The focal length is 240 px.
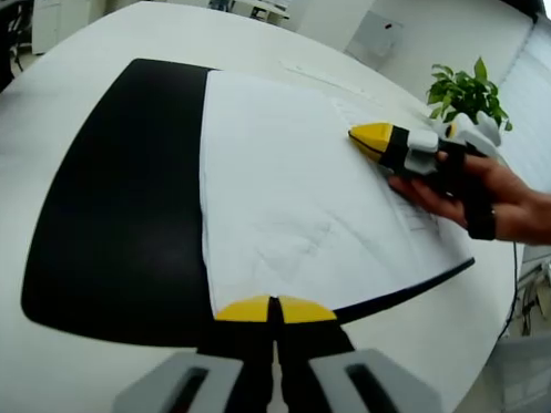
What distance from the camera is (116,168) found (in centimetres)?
13.5

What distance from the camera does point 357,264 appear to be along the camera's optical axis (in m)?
0.161

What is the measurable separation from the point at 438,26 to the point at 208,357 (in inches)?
132.76

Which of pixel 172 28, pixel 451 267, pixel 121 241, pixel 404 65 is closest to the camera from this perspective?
pixel 121 241

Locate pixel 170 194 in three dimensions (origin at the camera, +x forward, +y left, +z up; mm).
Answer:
(143, 69, 7)

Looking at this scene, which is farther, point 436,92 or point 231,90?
point 436,92

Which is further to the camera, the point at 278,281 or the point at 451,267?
the point at 451,267

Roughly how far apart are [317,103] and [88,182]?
303mm

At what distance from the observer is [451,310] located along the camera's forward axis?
0.590 feet

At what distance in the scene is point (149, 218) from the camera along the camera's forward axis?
0.416 ft

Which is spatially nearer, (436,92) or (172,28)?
(172,28)

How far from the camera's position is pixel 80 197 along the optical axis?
0.111 meters

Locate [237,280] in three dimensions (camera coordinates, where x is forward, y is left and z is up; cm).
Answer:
(12.4, 2.1, -4.1)

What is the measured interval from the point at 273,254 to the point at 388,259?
0.101 metres

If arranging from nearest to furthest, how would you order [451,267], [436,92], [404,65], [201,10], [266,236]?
1. [266,236]
2. [451,267]
3. [201,10]
4. [436,92]
5. [404,65]

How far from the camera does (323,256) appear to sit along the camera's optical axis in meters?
0.154

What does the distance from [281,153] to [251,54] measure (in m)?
0.299

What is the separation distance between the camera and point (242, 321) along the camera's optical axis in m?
0.082

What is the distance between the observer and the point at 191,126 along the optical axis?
0.189 metres

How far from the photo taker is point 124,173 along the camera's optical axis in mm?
136

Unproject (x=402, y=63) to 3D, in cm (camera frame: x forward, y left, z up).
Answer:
(223.9, -164.5, 178.6)

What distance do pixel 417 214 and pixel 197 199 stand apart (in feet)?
0.768

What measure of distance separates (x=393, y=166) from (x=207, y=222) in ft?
0.680
